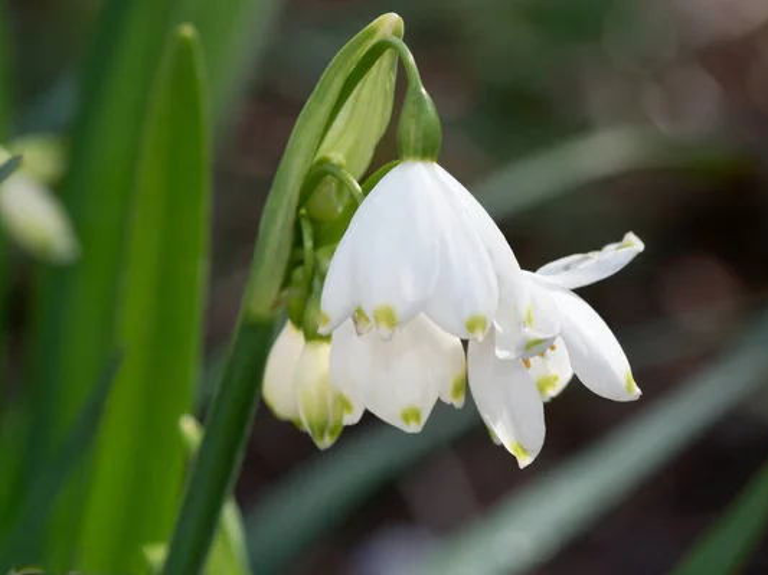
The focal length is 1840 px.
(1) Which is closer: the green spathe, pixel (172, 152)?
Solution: the green spathe
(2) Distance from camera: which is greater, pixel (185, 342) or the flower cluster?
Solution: pixel (185, 342)
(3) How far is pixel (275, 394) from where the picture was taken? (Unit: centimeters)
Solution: 20.0 centimeters
